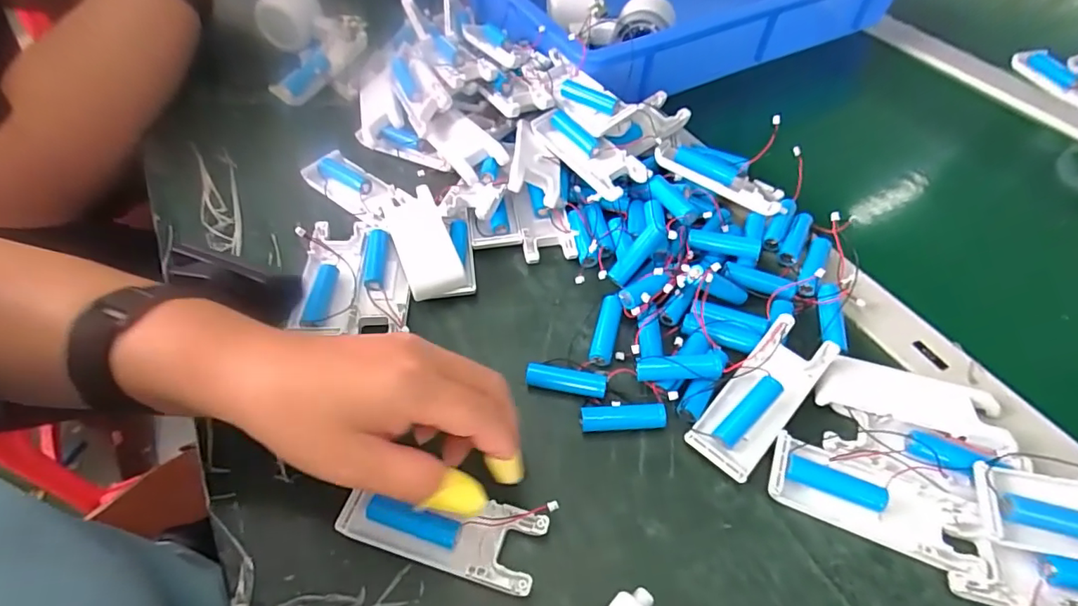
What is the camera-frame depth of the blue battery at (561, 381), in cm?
32.9
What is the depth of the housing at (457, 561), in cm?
27.8
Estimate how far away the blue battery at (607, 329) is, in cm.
35.0
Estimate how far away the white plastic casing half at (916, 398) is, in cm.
31.4
